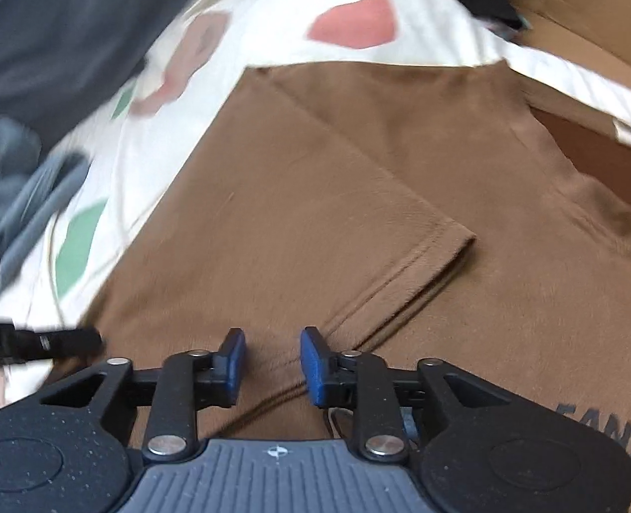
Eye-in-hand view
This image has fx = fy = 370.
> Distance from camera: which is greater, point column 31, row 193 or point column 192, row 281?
point column 31, row 193
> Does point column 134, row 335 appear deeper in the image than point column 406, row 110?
no
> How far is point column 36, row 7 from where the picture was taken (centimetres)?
about 26.2 cm
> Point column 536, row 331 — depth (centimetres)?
about 13.3 cm
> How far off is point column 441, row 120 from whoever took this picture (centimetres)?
about 20.3 cm
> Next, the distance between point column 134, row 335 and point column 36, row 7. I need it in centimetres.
about 40.2 cm
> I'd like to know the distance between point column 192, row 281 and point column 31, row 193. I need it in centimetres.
about 21.9 cm
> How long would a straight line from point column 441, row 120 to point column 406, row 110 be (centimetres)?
about 2.3 cm
